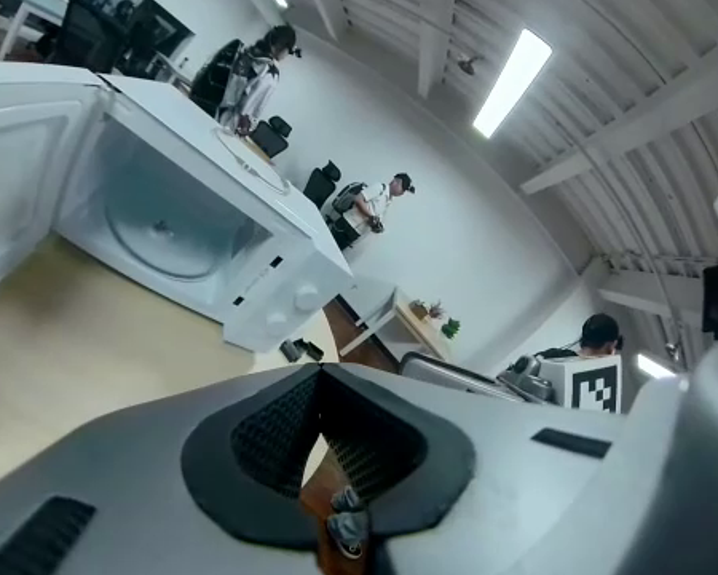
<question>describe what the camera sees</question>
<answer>A tilted wrist view over a gripper shows an open white microwave on a table, with a few people, office chairs and a small table with plants in a white-walled room.</answer>
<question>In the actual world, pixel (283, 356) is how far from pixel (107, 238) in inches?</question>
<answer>Approximately 16.2 inches</answer>
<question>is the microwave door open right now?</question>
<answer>yes, it's open</answer>
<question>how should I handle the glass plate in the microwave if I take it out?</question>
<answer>grip the rim gently, keep it level</answer>
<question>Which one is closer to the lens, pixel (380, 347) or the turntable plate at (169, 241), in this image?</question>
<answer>The turntable plate at (169, 241)</answer>
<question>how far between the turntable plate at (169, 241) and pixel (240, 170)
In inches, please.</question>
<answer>Approximately 9.0 inches</answer>
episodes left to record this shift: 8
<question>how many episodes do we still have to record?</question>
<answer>8 episodes</answer>
